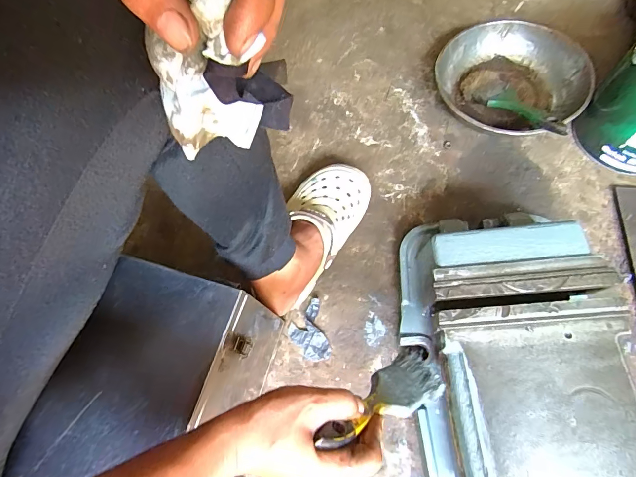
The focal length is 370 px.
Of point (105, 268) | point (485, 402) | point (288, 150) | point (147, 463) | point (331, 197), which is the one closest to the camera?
point (147, 463)

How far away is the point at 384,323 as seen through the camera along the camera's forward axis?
22.15 inches

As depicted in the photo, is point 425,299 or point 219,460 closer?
point 219,460

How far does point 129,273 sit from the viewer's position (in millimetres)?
397

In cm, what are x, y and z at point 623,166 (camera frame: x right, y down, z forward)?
(49.8, -11.8, 59.9)

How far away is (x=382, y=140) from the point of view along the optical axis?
0.69 metres

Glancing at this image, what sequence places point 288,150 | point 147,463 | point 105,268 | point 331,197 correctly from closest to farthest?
point 147,463, point 105,268, point 331,197, point 288,150

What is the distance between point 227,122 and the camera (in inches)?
8.20

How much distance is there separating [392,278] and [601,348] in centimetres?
27.1

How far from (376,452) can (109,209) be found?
272 mm

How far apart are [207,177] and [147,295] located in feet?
0.53

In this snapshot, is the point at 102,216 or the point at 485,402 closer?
the point at 102,216

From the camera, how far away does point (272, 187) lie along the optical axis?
37.0 cm

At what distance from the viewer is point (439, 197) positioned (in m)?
0.63

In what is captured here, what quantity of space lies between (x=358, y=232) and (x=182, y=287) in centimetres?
32.5

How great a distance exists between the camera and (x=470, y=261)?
44.5 centimetres

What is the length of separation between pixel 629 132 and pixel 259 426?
2.087 feet

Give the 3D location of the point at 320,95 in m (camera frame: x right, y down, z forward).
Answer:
(0.006, -0.296, 0.751)

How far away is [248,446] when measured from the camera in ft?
0.89

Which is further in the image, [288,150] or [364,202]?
[288,150]

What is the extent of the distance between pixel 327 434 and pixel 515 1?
0.92 metres

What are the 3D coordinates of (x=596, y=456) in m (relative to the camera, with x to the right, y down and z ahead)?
(0.276, 0.215, 0.369)

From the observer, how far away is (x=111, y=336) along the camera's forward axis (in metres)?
0.38
